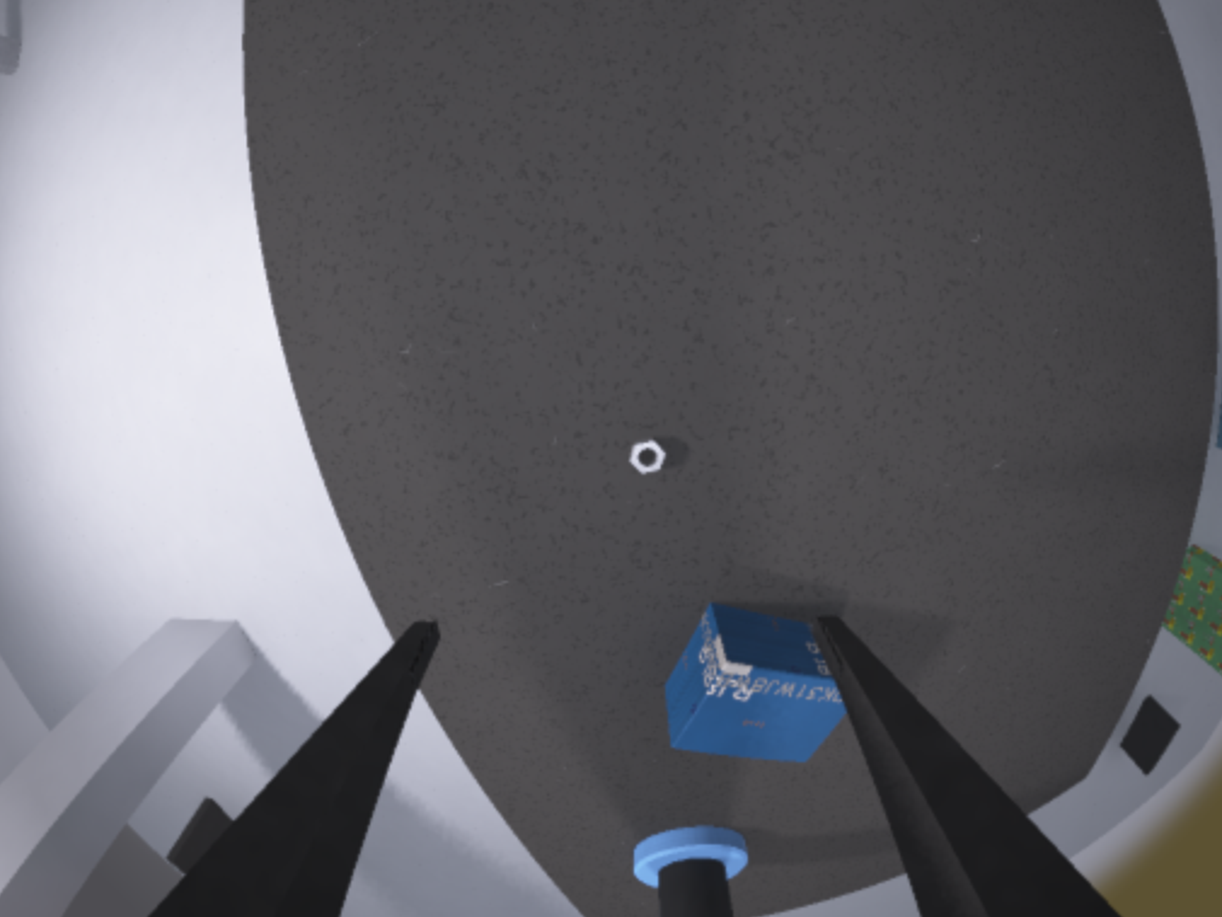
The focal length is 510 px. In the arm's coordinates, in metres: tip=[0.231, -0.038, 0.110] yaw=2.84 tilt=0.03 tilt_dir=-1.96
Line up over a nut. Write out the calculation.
Nut: pixel (652, 463)
Going straight down, the gripper lands at: (622, 448)
Error right in the image ≈ 0.013 m
Error up in the image ≈ -0.004 m
Image right, in the arm's axes = (cos(yaw), sin(yaw)) = (cos(2.84), sin(2.84)) = (-0.955, 0.297)
Image up, in the arm's axes = (-sin(yaw), cos(yaw)) = (-0.297, -0.955)
Move = error right × image right + error up × image up = 0.013 × (-0.955, 0.297) + (-0.004) × (-0.297, -0.955) = (-0.011, 0.008) m
New position = tip + move = (0.231, -0.038) + (-0.011, 0.008) = (0.220, -0.030) m
Distance to move = √((-0.011)² + 0.008²) = 0.014 m
Lined up already (within 0.02 m)? 0.014 < 0.02, so yes
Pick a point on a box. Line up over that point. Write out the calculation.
Box: pixel (751, 688)
Going straight down, the gripper lands at: (622, 448)
Error right in the image ≈ 0.055 m
Error up in the image ≈ -0.097 m
Image right, in the arm's axes = (cos(yaw), sin(yaw)) = (cos(2.84), sin(2.84)) = (-0.955, 0.297)
Image up, in the arm's axes = (-sin(yaw), cos(yaw)) = (-0.297, -0.955)
Move = error right × image right + error up × image up = 0.055 × (-0.955, 0.297) + (-0.097) × (-0.297, -0.955) = (-0.024, 0.109) m
New position = tip + move = (0.231, -0.038) + (-0.024, 0.109) = (0.207, 0.071) m
Distance to move = √((-0.024)² + 0.109²) = 0.112 m
Lined up already (within 0.02 m)? 0.112 ≥ 0.02, so no
